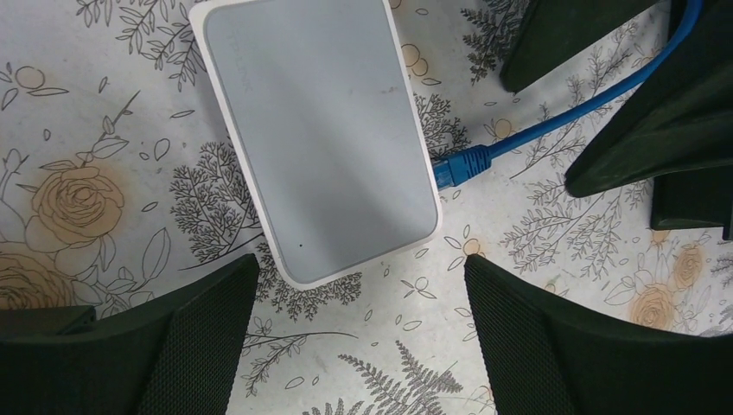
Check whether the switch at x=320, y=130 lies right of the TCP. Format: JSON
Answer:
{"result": false}
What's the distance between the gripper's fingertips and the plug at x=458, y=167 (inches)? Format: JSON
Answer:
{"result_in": 2.2}
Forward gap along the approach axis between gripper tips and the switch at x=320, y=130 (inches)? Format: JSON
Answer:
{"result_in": 1.0}
